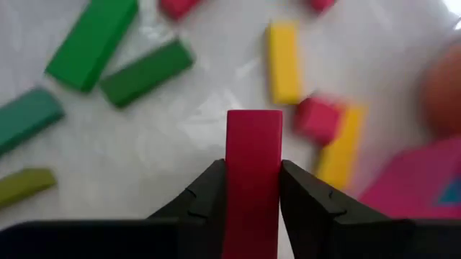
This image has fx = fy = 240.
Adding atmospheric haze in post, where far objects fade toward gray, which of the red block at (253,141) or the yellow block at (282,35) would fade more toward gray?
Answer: the yellow block
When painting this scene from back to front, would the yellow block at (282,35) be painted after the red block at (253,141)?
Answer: no
